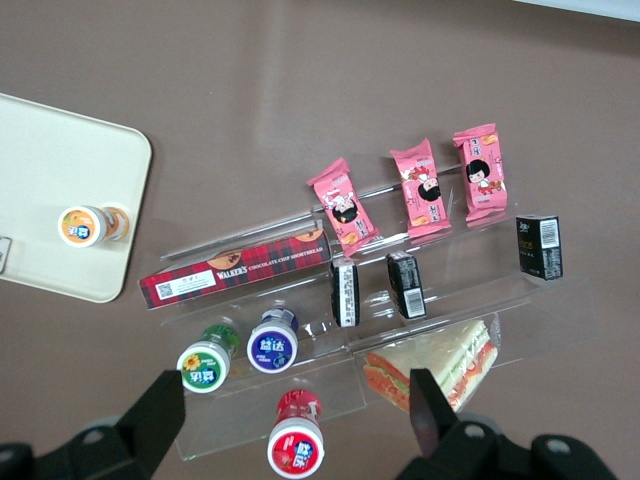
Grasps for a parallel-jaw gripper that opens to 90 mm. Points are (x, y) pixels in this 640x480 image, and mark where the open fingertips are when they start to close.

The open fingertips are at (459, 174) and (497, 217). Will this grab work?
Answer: No

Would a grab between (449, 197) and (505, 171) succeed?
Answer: Yes

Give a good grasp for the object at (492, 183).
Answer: [[444, 176], [506, 164]]

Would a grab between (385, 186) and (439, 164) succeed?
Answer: Yes

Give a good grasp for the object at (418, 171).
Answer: [[386, 200], [446, 187]]

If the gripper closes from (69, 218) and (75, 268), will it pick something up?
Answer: No

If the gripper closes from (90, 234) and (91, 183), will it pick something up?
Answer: No

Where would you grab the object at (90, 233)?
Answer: [[89, 199], [97, 251]]

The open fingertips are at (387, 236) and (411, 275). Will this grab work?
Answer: No

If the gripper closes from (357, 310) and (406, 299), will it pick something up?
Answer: No

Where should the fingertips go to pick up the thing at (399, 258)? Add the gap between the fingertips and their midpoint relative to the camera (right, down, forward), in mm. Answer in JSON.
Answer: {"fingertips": [[383, 288], [424, 278]], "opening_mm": 52, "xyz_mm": [98, 53, 476]}

